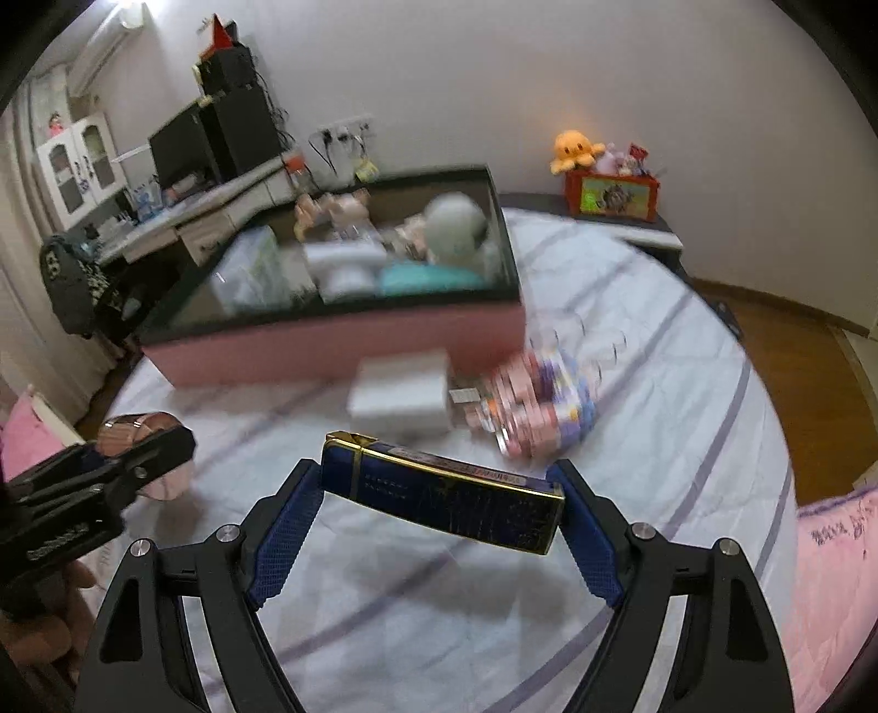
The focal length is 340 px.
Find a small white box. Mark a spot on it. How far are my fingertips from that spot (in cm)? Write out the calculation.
Where the fingertips would meet: at (435, 469), depth ~ 12.9 cm
Small white box: at (398, 394), depth ~ 16.5 cm
Forward = object depth - fingertip depth = 16.5 - 12.9 = 3.6 cm
Right of the fingertips ~ -1.8 cm
Down from the fingertips ~ -2.7 cm
Total distance = sqrt(forward**2 + right**2 + down**2) = sqrt(3.6**2 + (-1.8)**2 + (-2.7)**2) = 4.8 cm
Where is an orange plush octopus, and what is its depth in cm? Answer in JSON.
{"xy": [574, 150], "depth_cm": 86.1}
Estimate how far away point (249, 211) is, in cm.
98.5
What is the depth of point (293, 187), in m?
1.19
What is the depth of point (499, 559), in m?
0.12
